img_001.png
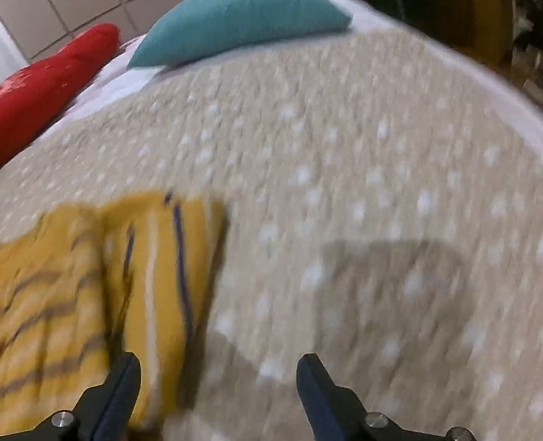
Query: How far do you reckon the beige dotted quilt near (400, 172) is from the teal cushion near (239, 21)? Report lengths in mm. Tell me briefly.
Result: Close to 451 mm.
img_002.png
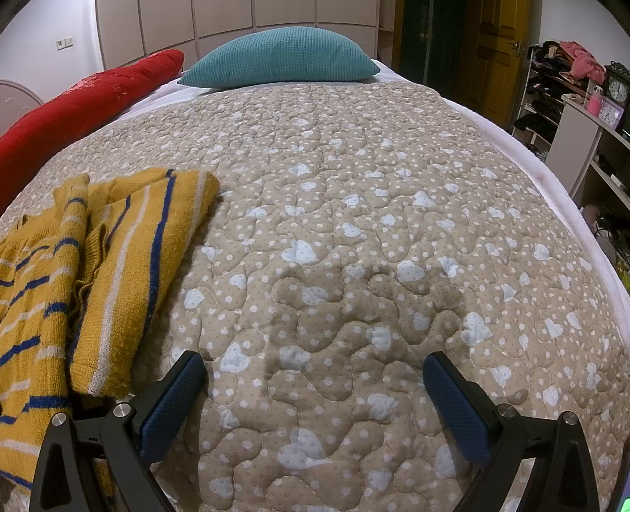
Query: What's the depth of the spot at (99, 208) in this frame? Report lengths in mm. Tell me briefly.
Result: That's 141 mm.
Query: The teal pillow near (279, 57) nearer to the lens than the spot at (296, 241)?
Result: No
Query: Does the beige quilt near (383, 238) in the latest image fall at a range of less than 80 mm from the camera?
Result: No
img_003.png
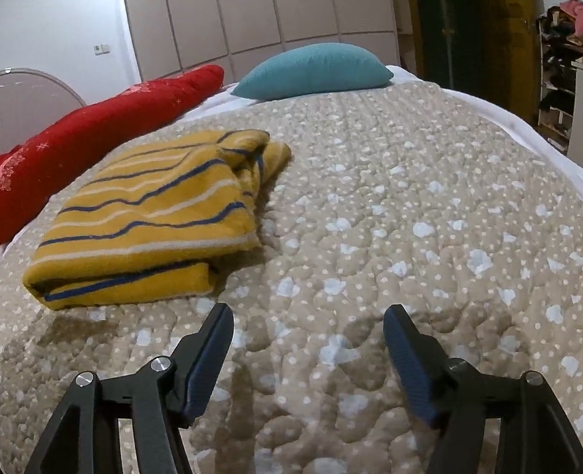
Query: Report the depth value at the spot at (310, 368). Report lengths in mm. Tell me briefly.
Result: 119 mm or so.
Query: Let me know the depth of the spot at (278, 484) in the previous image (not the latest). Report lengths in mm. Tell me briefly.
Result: 67 mm or so.
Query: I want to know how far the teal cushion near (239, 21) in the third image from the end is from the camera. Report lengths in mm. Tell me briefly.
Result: 489 mm.
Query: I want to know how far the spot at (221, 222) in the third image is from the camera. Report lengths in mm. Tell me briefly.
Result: It's about 165 mm away.
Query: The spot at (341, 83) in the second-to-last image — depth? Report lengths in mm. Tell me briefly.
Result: 461 mm.
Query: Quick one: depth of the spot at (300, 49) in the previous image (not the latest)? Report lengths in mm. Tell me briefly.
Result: Depth: 427 mm.
